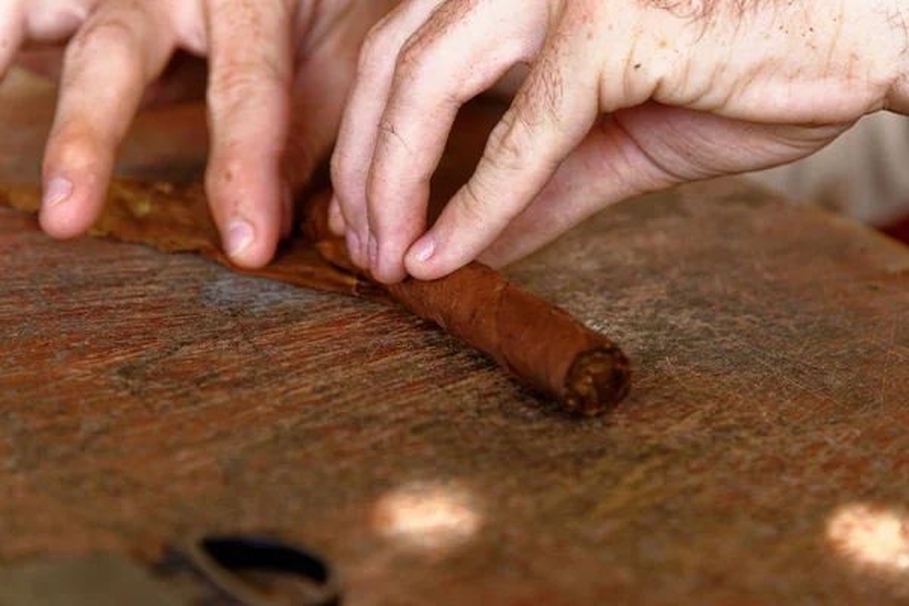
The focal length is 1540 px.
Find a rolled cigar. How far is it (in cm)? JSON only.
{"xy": [505, 327], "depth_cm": 40.1}
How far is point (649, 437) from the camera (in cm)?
38.1
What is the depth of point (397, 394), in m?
0.392
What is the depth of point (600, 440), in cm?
37.8
